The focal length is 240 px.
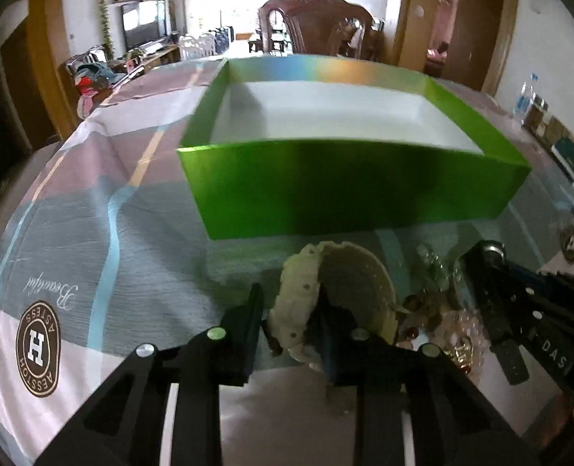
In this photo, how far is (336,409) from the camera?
95 millimetres

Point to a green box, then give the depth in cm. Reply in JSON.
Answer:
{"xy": [345, 192], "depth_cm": 12.9}

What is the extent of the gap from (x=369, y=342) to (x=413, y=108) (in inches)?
13.06

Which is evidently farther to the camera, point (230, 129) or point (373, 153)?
point (230, 129)

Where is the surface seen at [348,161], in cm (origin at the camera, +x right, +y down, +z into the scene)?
(3.0, -3.5, 11.1)

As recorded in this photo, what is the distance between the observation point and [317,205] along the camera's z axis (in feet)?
0.445

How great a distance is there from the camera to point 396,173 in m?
0.119

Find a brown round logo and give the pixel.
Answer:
(39, 347)

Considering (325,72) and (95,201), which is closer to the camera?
(95,201)

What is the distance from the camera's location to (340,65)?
231mm

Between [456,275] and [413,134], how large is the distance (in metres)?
0.199

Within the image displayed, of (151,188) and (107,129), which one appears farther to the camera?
(107,129)

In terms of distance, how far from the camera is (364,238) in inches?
6.26

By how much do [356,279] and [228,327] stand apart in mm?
75

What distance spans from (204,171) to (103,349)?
0.128 meters

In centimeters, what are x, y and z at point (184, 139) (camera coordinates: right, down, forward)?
(-5.0, -4.5, 10.2)

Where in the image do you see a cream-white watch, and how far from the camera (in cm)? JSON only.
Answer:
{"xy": [300, 273], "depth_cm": 10.7}

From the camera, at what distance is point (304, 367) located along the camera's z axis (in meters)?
0.109

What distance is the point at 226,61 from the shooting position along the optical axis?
0.683ft

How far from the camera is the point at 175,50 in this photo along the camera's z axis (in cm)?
322.2
